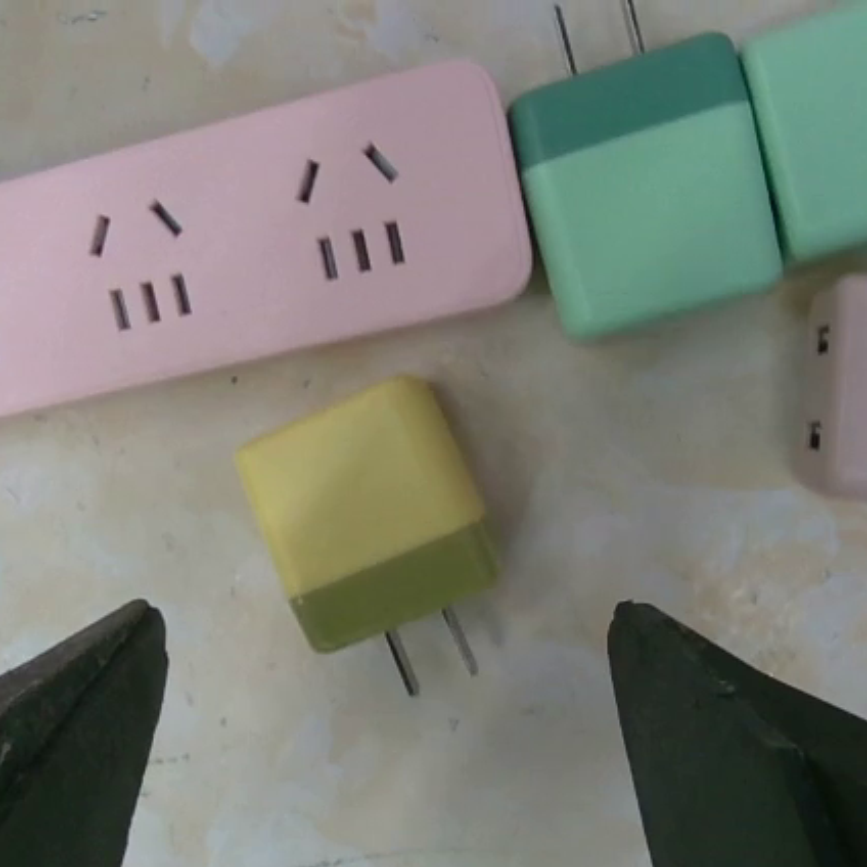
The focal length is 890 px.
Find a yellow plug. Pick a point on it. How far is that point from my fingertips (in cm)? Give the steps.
Where the fingertips would meet: pixel (391, 619), depth ≈ 14.9 cm
Yellow plug: pixel (367, 514), depth ≈ 16.8 cm
Forward = object depth − fingertip depth = 16.8 − 14.9 = 1.9 cm
Right of the fingertips ≈ -0.5 cm
Down from the fingertips ≈ -1.7 cm
Distance = √(forward² + right² + down²) = √(1.9² + (-0.5)² + (-1.7)²) = 2.6 cm
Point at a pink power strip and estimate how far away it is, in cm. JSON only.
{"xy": [39, 307], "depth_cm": 17.2}
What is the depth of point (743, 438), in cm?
18.1
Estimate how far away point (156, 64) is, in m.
0.19
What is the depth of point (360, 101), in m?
0.16
